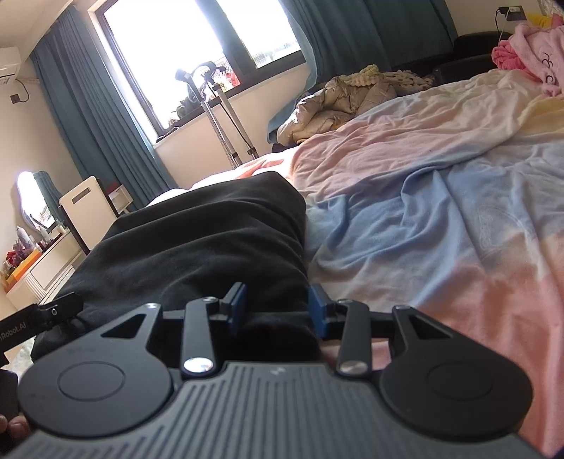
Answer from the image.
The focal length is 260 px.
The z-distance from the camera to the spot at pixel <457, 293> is 5.5 in.
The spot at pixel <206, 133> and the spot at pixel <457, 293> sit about 70.6 in from each other.
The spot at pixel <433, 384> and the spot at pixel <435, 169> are 11.2 in apart.
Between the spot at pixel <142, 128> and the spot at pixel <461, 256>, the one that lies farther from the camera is the spot at pixel <142, 128>.
